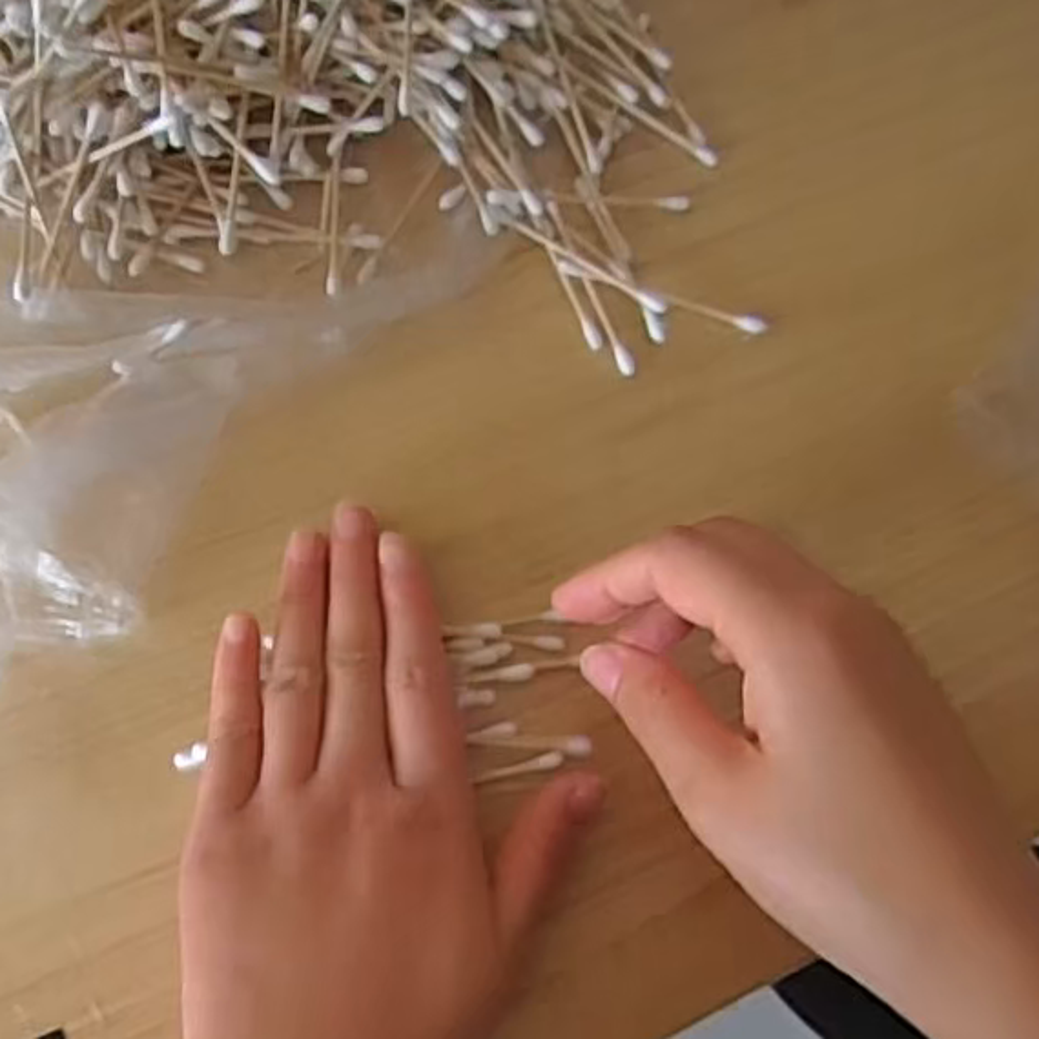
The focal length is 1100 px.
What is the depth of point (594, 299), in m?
0.366
